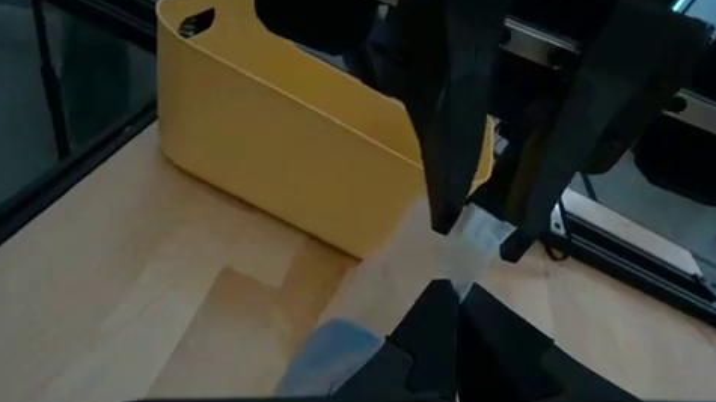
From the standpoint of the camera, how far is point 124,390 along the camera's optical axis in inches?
10.82

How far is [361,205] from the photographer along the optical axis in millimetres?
373

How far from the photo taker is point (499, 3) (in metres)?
0.131

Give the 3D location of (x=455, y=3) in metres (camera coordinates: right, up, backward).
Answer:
(0.026, 0.053, -0.130)

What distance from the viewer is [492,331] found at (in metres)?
0.075

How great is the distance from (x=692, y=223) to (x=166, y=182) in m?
3.887

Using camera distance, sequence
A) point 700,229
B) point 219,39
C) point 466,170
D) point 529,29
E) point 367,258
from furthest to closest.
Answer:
point 700,229, point 219,39, point 367,258, point 529,29, point 466,170

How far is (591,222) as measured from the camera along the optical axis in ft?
2.066

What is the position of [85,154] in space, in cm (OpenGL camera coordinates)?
(-20.5, 3.5, -39.1)

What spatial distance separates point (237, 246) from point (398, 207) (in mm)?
127

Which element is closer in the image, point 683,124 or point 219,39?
point 683,124

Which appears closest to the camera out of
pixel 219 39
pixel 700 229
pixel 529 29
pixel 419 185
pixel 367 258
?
pixel 529 29

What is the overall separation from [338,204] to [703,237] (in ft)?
12.399

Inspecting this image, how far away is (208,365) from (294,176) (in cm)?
14.5

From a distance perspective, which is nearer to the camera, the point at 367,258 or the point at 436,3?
the point at 436,3

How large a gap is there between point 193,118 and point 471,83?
0.957ft

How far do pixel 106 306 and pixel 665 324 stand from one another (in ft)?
1.910

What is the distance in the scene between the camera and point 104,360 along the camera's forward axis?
283 mm

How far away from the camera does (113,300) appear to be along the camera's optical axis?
1.026 feet

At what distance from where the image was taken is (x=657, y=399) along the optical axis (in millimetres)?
438

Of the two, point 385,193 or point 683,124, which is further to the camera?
point 385,193

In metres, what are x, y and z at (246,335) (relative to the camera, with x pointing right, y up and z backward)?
(-0.073, -0.089, -0.328)

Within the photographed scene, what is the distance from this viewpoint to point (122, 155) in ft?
1.336
